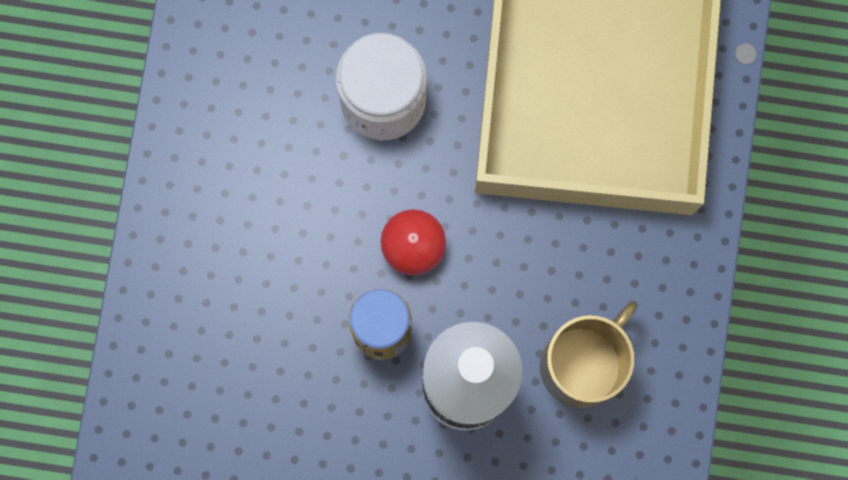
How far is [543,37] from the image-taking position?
6.306 ft

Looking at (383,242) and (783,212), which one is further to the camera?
(783,212)

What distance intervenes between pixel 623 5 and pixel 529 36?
0.104 m

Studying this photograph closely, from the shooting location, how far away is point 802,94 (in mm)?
2861

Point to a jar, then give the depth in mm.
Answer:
(380, 323), 1758 mm

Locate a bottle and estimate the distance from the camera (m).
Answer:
[471,375], 1.565 m

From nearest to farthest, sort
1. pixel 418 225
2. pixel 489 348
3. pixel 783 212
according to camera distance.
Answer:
1. pixel 489 348
2. pixel 418 225
3. pixel 783 212

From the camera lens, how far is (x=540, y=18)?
75.78 inches

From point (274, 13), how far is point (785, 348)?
1.196 meters

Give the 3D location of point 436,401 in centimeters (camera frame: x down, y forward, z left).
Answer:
(14.3, 163.7, -1.1)

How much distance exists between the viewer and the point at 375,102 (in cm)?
179.2

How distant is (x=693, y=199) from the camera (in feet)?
5.989

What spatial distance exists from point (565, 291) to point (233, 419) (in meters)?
0.362

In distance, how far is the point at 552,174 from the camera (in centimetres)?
190.2

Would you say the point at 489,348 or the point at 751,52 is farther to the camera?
the point at 751,52

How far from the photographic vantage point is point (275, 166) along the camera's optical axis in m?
1.905

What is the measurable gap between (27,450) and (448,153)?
1145mm

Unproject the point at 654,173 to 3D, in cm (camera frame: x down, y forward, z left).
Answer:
(-6.8, 190.3, -23.7)

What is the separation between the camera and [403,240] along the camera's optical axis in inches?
72.20
